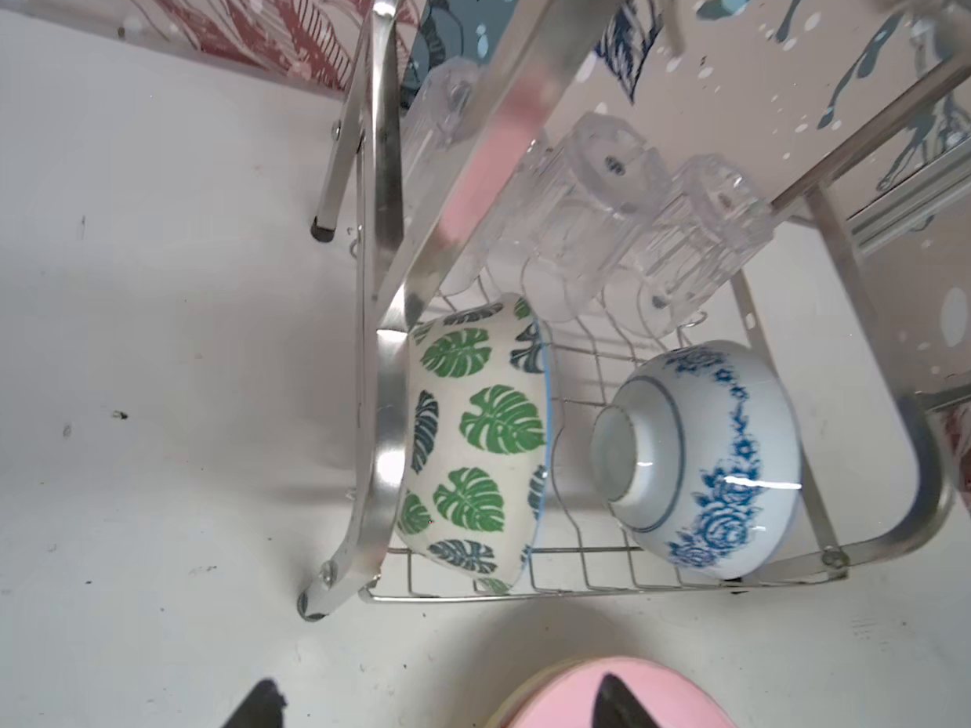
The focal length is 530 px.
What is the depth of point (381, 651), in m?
0.279
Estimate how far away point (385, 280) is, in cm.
17.2
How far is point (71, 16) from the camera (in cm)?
37.9
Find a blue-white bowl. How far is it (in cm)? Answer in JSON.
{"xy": [697, 433], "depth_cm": 24.7}
